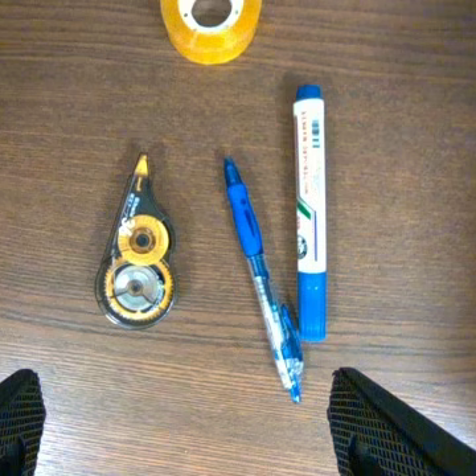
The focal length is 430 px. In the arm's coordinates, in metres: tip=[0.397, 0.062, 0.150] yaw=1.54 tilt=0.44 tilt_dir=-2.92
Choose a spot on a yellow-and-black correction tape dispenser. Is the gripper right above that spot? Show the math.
Yellow-and-black correction tape dispenser: at (135, 283)
Spot straight below the gripper: (221, 289)
Offset right in the picture: about -0.048 m
Offset up in the picture: about 0.005 m
Picture right, in the arm's axes = (cos(yaw), sin(yaw)) = (cos(1.54), sin(1.54)) = (0.031, 1.000)
Picture up, in the arm's axes = (-sin(yaw), cos(yaw)) = (-1.000, 0.031)
Move = offset right * picture right + offset up * picture up = -0.048 * (0.031, 1.000) + 0.005 * (-1.000, 0.031) = (-0.006, -0.048) m
Goal = tip + move = (0.397, 0.062) + (-0.006, -0.048) = (0.391, 0.014) m
Distance to move = sqrt((-0.006)^2 + (-0.048)^2) = 0.048 m
Lined up (within 0.02 m)? 0.048 >= 0.02, so no
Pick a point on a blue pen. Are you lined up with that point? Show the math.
Blue pen: at (283, 336)
Spot straight below the gripper: (221, 289)
Offset right in the picture: about 0.036 m
Offset up in the picture: about -0.025 m
Picture right, in the arm's axes = (cos(yaw), sin(yaw)) = (cos(1.54), sin(1.54)) = (0.031, 1.000)
Picture up, in the arm's axes = (-sin(yaw), cos(yaw)) = (-1.000, 0.031)
Move = offset right * picture right + offset up * picture up = 0.036 * (0.031, 1.000) + (-0.025) * (-1.000, 0.031) = (0.026, 0.035) m
Goal = tip + move = (0.397, 0.062) + (0.026, 0.035) = (0.423, 0.097) m
Distance to move = sqrt(0.026^2 + 0.035^2) = 0.044 m
Lined up (within 0.02 m)? 0.044 >= 0.02, so no
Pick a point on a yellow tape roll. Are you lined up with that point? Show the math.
Yellow tape roll: at (209, 45)
Spot straight below the gripper: (221, 289)
Offset right in the picture: about -0.007 m
Offset up in the picture: about 0.136 m
Picture right, in the arm's axes = (cos(yaw), sin(yaw)) = (cos(1.54), sin(1.54)) = (0.031, 1.000)
Picture up, in the arm's axes = (-sin(yaw), cos(yaw)) = (-1.000, 0.031)
Move = offset right * picture right + offset up * picture up = -0.007 * (0.031, 1.000) + 0.136 * (-1.000, 0.031) = (-0.136, -0.003) m
Goal = tip + move = (0.397, 0.062) + (-0.136, -0.003) = (0.261, 0.059) m
Distance to move = sqrt((-0.136)^2 + (-0.003)^2) = 0.136 m
Lined up (within 0.02 m)? 0.136 >= 0.02, so no
